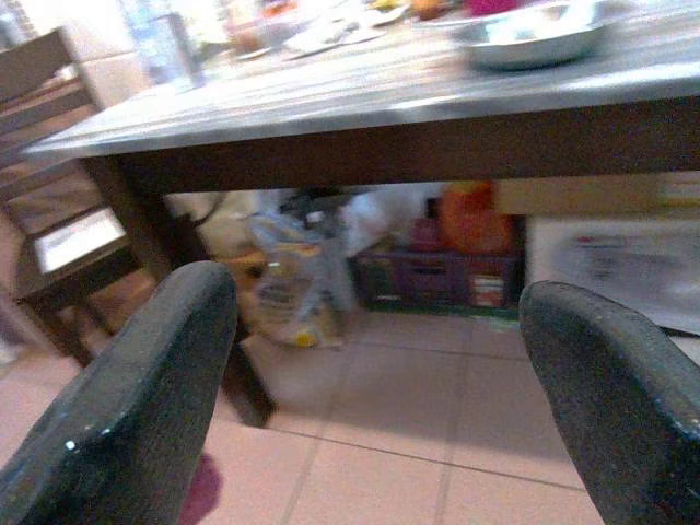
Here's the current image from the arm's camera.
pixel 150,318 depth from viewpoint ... 2.8 inches
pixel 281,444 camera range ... 38.1 inches
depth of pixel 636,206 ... 33.2 inches
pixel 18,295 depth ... 34.5 inches
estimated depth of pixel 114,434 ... 2.1 inches
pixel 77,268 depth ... 36.0 inches
